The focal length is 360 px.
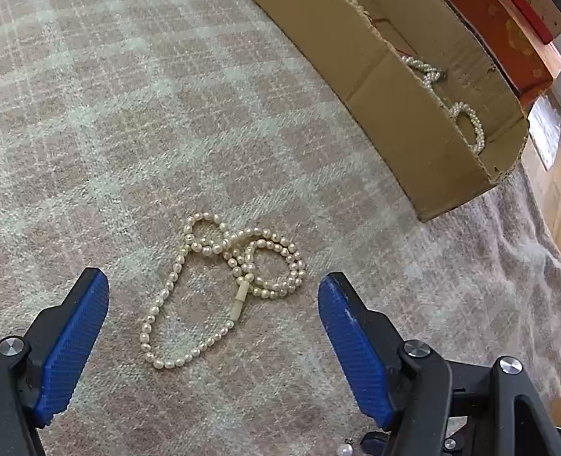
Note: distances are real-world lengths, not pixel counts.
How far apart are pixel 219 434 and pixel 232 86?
0.185 meters

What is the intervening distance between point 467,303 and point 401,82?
0.535ft

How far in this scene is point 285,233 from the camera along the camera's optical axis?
183 millimetres

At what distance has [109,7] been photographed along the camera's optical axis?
0.178 meters

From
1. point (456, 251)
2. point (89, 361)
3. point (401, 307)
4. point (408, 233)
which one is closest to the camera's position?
point (89, 361)

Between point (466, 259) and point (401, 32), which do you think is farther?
point (401, 32)

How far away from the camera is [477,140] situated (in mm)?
300

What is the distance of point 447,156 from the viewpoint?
0.196 metres

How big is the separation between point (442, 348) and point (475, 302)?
5.5 cm

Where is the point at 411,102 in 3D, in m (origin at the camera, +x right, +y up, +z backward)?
(0.080, 0.070, -0.194)

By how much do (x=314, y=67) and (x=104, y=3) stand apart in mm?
153

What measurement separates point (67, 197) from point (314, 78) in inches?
7.03

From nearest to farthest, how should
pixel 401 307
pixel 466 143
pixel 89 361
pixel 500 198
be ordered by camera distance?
pixel 89 361, pixel 466 143, pixel 401 307, pixel 500 198

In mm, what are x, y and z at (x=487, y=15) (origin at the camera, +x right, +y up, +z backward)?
(967, 854, -1171)

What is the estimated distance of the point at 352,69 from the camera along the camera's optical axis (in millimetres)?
213

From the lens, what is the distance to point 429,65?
30.4 centimetres

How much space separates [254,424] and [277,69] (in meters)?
0.208

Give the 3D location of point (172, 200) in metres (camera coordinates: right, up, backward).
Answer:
(-0.050, 0.013, -0.160)

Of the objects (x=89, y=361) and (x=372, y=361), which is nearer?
(x=372, y=361)

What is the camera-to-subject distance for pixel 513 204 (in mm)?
325

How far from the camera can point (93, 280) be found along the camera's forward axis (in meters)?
0.097

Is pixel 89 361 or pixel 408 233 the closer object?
pixel 89 361

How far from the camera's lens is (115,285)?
13.7cm
